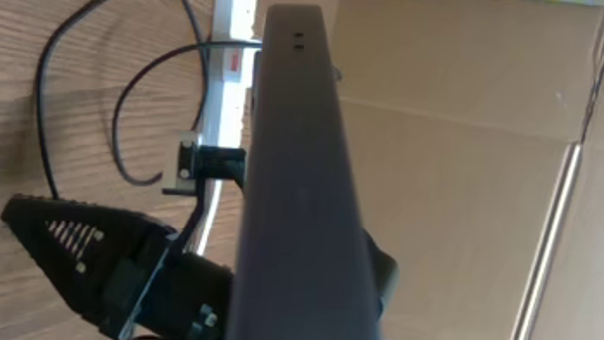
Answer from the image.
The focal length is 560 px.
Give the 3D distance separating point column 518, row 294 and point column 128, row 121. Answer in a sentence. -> Between point column 518, row 294 and point column 128, row 121, the distance is 73.8 cm.
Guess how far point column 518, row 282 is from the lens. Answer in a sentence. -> In camera coordinates, point column 518, row 282 has a depth of 95.9 cm.
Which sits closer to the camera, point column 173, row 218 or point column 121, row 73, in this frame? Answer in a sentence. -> For point column 173, row 218 versus point column 121, row 73, closer to the camera is point column 121, row 73.
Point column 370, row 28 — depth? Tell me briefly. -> Point column 370, row 28 is at a depth of 102.0 cm.
